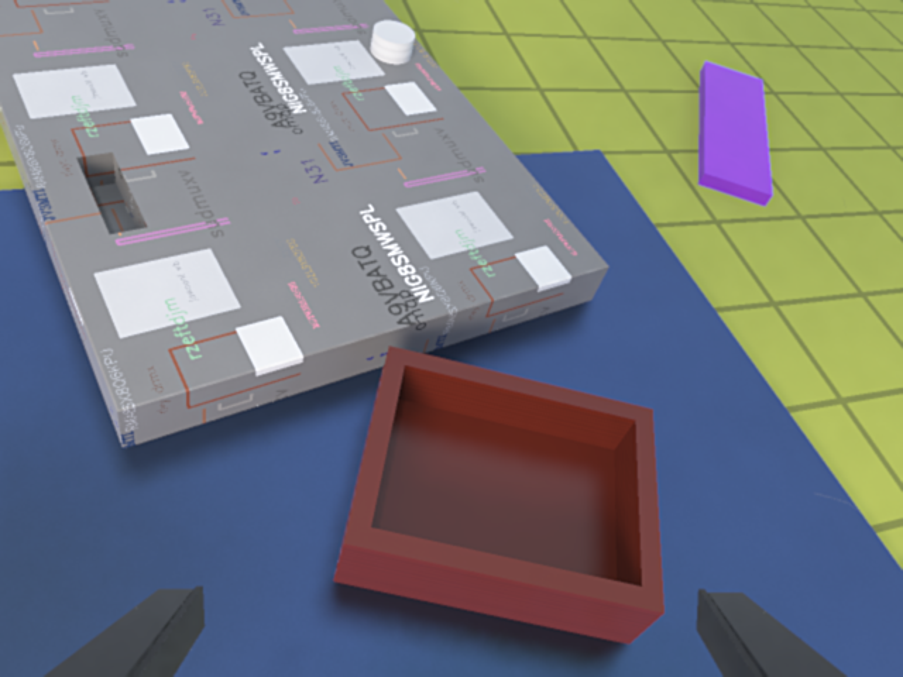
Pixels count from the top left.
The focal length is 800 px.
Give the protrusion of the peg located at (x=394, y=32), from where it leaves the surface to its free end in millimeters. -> Approx. 9 millimetres.
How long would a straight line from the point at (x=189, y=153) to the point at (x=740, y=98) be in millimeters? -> Approx. 284 millimetres.
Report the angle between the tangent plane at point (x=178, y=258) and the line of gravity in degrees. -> Approx. 90 deg.
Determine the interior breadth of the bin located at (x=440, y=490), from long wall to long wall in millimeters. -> Approx. 52 millimetres.
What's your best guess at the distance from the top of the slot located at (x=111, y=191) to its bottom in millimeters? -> Approx. 13 millimetres.
